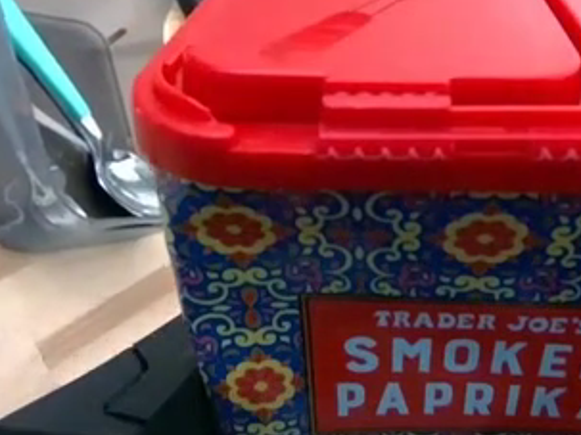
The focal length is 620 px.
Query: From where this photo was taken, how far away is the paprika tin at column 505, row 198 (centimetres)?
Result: roughly 5.0 cm
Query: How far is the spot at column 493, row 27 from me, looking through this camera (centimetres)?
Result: roughly 5.9 cm
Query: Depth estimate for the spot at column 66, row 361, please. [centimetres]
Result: roughly 41.5 cm
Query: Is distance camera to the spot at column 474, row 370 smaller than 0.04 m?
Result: nope
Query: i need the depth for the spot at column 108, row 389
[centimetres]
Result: roughly 7.0 cm
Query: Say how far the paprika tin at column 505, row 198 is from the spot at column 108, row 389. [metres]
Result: roughly 0.046 m
